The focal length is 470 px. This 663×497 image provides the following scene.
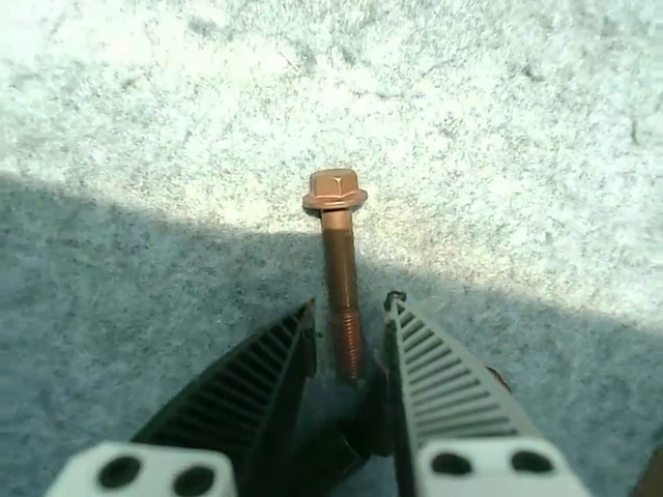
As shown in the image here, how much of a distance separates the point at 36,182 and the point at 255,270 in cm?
7.5

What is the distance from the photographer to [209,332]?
0.542ft

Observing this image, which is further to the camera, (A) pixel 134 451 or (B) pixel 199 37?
(B) pixel 199 37

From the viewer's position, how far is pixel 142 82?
0.484 ft

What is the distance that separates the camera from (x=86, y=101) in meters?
0.147

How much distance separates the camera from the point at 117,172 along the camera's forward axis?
0.152 meters

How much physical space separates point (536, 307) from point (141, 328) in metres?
0.142

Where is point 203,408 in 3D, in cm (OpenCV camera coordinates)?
(-2.5, 3.1, 9.2)

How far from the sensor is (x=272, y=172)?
0.512 ft

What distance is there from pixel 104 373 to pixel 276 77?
0.118 meters

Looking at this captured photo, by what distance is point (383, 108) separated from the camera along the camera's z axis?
0.507ft

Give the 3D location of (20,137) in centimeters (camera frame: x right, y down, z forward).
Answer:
(-9.9, -3.5, 14.8)

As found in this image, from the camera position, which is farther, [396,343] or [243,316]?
[243,316]

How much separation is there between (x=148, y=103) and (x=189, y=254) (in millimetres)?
50

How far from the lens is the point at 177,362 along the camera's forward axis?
0.166m

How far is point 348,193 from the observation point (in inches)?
5.68
